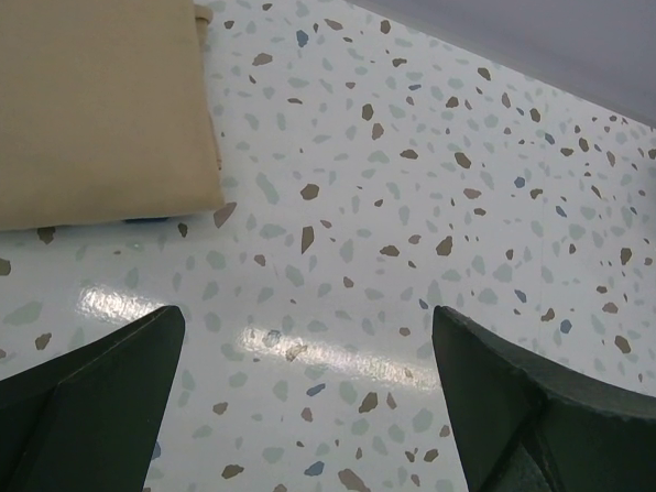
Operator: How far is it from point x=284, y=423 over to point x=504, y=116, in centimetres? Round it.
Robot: Somewhere around 40 cm.
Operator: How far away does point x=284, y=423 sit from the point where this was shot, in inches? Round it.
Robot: Roughly 13 in.
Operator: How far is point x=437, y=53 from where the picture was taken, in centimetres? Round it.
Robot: Depth: 49 cm.
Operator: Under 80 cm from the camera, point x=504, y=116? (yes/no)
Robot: Yes
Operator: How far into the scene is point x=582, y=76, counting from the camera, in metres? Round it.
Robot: 0.54 m or so.
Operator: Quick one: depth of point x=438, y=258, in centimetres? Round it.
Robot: The depth is 41 cm.
